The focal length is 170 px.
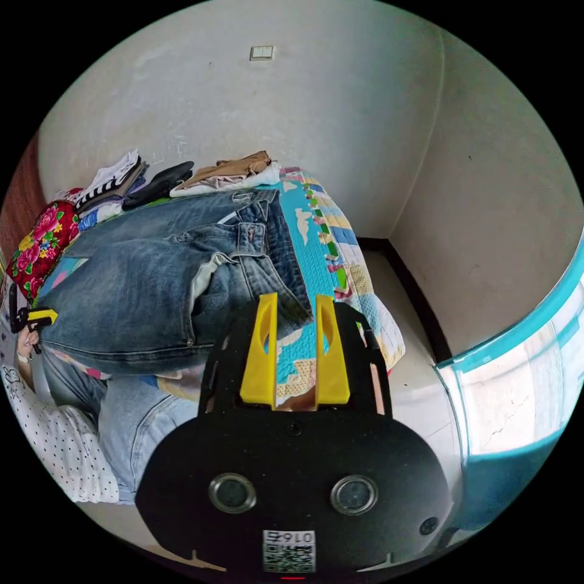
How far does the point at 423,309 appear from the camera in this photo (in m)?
1.122

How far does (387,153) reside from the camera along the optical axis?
801 millimetres

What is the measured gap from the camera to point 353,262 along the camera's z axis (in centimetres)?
35.2

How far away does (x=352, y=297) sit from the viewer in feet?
0.946

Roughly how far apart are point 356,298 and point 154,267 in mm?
377

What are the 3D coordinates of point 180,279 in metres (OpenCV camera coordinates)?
(-0.185, -0.027, 0.244)

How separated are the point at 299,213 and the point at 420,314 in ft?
4.173

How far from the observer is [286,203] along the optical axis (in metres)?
0.476

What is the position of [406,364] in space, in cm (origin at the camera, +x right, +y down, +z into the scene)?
(72.7, 44.3, 92.6)

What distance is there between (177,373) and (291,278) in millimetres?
227

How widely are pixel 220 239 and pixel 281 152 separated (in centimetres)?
84.9

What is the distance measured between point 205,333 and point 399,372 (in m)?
1.121

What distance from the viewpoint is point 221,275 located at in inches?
9.68

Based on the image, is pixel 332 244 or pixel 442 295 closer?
pixel 332 244

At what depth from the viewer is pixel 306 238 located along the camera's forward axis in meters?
0.367

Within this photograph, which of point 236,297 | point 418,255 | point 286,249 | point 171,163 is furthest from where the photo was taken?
point 418,255

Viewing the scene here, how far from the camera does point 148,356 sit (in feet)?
0.585

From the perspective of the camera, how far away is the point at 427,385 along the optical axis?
0.841 m

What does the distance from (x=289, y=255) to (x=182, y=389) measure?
288mm

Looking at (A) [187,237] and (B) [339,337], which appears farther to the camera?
(A) [187,237]

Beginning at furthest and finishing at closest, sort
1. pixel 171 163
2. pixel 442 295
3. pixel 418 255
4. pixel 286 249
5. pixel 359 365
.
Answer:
pixel 418 255, pixel 442 295, pixel 171 163, pixel 286 249, pixel 359 365

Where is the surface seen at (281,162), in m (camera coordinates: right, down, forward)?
(-0.076, -0.778, 0.820)

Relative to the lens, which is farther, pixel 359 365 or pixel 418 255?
pixel 418 255
